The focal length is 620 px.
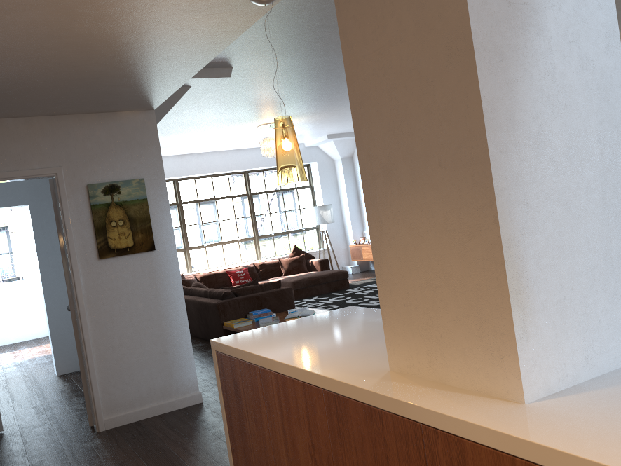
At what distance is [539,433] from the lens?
4.75ft

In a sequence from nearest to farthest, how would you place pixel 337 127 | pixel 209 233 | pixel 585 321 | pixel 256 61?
1. pixel 585 321
2. pixel 256 61
3. pixel 337 127
4. pixel 209 233

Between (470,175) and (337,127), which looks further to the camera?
(337,127)

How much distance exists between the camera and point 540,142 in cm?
172

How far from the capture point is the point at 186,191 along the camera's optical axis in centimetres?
1266

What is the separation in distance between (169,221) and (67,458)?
197 centimetres

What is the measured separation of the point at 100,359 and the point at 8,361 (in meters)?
4.81

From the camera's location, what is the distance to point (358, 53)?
206 cm

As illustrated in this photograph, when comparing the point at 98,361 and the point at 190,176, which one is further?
the point at 190,176

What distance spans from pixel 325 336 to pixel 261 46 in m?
3.46

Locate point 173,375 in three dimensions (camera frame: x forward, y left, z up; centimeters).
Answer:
(515, 114, -119)

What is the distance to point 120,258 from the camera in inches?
196

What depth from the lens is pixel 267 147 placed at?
399 inches

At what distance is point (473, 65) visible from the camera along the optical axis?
5.35ft

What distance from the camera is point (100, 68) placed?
3.72m

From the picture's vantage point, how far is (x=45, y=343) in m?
10.1

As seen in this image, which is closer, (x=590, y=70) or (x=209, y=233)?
(x=590, y=70)

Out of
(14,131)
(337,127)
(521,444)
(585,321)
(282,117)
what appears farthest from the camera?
(337,127)

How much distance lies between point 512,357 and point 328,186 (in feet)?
40.2

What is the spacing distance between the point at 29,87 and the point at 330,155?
33.5 feet

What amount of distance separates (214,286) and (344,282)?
2382 mm

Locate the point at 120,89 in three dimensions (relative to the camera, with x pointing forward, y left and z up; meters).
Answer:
(4.30, 1.32, 1.00)

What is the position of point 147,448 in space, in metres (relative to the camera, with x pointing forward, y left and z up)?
(4.30, 1.13, -1.50)
